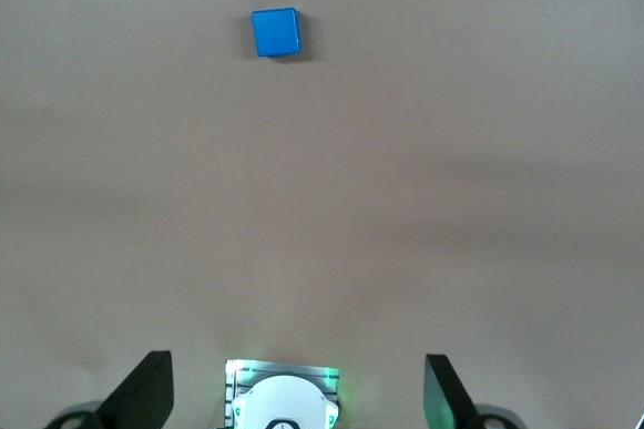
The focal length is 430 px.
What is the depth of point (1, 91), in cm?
55.8
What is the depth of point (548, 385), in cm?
75.0
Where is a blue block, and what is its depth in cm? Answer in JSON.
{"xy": [276, 31], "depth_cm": 49.2}
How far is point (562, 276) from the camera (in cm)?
66.8
